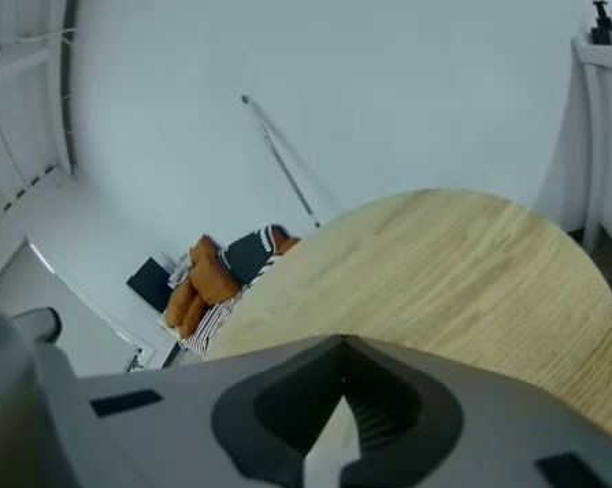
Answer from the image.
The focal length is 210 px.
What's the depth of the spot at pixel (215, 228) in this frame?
about 137.5 centimetres

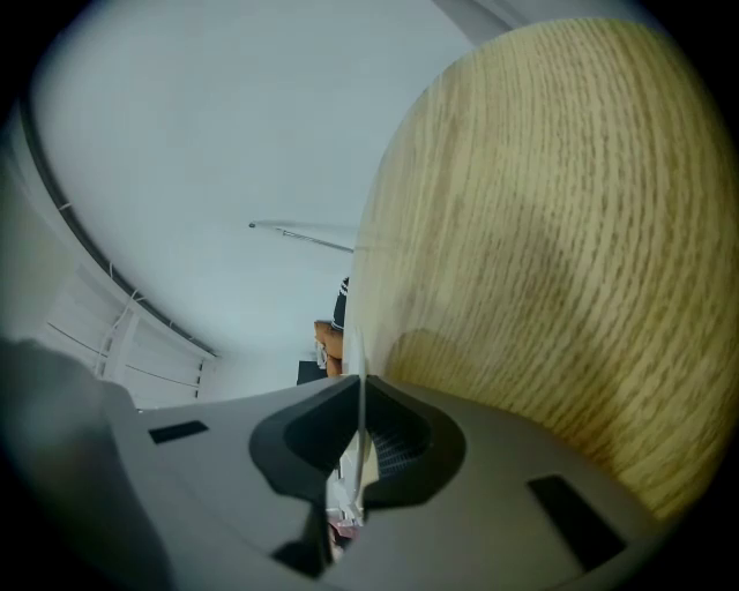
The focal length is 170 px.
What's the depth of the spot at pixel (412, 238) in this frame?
about 13.4 centimetres

